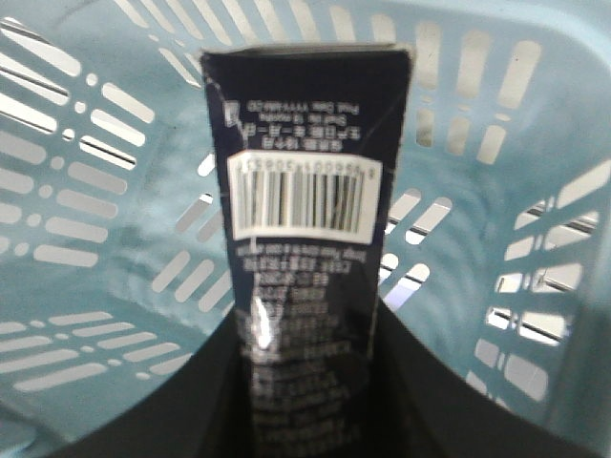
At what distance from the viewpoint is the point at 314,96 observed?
2.95 inches

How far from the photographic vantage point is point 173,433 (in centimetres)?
6.2

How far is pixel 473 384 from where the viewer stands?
0.752 ft

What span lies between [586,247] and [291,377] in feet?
0.326

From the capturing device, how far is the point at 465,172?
0.850 ft

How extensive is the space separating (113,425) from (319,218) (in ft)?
0.138

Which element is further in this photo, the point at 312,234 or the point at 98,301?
the point at 98,301

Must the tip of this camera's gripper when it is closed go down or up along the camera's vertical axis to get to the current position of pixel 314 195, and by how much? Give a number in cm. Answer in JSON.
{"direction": "up", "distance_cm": 3.4}

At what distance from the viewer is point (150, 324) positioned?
299 millimetres

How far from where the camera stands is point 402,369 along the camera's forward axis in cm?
8.3

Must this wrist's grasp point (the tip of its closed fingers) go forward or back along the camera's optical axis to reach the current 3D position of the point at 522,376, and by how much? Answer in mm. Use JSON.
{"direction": "forward", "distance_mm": 30}

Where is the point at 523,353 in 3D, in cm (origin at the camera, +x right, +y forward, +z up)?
(7.3, 15.8, -4.6)

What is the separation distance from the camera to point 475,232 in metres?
0.261

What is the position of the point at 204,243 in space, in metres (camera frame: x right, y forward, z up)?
(-0.068, 0.317, -0.018)

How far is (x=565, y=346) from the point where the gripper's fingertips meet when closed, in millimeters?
76

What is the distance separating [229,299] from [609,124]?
0.756 feet

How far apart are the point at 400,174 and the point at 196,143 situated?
144 mm

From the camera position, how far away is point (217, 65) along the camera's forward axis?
7.4 cm

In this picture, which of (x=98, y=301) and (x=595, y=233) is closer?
(x=595, y=233)

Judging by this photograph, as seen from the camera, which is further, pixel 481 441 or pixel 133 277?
pixel 133 277

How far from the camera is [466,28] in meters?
0.157

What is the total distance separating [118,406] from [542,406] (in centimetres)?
15.6

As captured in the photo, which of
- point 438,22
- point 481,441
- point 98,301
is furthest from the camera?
point 98,301

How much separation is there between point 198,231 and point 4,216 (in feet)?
0.361

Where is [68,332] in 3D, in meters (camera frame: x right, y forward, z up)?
(-0.127, 0.254, -0.062)

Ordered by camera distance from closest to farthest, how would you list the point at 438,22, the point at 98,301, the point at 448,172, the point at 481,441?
1. the point at 481,441
2. the point at 438,22
3. the point at 448,172
4. the point at 98,301

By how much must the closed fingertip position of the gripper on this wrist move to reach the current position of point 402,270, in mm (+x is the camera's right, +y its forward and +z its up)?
(56, 155, -2)
